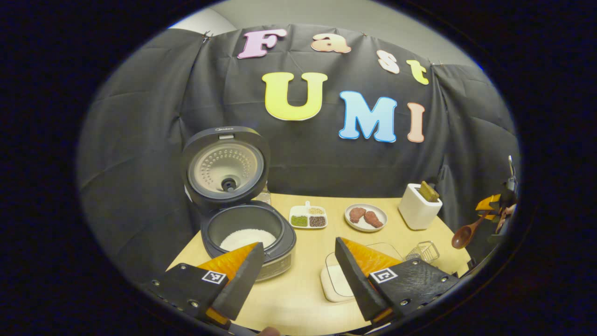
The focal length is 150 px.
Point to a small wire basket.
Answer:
(422,252)

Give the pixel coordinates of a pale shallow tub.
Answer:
(338,280)

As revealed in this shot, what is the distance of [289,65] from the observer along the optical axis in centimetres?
63.3

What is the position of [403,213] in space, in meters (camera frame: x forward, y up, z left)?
(0.631, -0.247, -0.558)

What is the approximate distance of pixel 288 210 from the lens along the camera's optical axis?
0.714m

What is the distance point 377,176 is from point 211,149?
90.6 cm

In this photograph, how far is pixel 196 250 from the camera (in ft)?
1.231

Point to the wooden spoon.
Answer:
(466,233)

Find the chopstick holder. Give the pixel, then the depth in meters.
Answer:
[418, 207], 0.498 meters

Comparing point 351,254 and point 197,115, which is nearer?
point 351,254

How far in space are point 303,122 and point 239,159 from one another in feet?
1.618

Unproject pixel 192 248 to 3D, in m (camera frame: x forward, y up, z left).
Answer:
(0.379, -0.320, 0.398)

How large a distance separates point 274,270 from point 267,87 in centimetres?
90.2

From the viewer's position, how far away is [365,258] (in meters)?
0.091

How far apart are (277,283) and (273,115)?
834mm

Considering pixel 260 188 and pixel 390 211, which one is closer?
pixel 260 188

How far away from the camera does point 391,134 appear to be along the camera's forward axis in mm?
770

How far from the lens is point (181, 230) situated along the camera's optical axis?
25.97 inches

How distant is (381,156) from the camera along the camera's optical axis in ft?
2.694

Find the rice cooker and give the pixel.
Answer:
(249,233)

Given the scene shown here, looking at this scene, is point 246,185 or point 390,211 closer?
point 246,185

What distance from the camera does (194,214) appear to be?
32.46 inches
